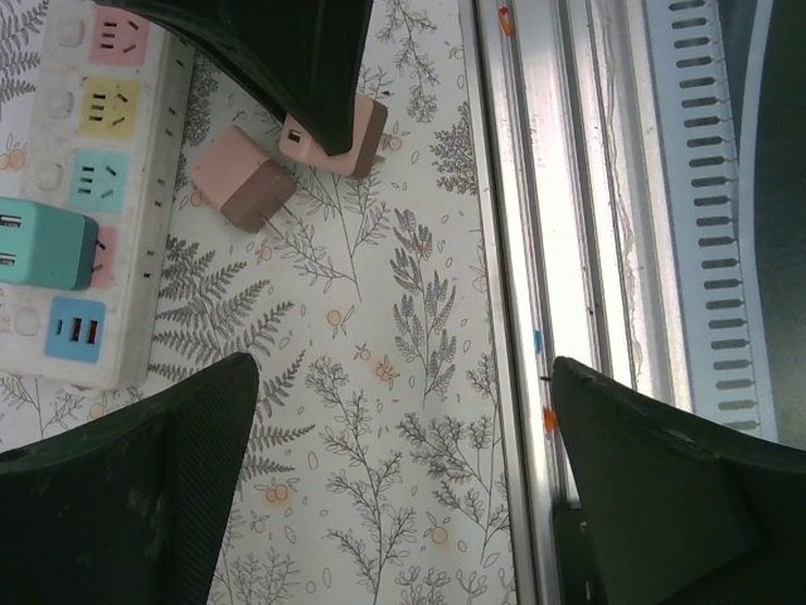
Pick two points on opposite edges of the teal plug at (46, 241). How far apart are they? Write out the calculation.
True span ≈ 3.8 cm
Edges: (41, 286), (50, 207)
Apparent span = √((50 - 41)² + (286 - 207)²) = 80 px
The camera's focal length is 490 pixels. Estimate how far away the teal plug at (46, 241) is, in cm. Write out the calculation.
Depth = focal length × true span / apparent span = 490 × 3.8 / 80 = 23.3 cm
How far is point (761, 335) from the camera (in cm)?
26.0
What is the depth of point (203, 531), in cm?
11.1
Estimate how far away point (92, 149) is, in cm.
27.6
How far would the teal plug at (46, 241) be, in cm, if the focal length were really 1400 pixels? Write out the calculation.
Depth = focal length × true span / apparent span = 1400 × 3.8 / 80 = 66.5 cm
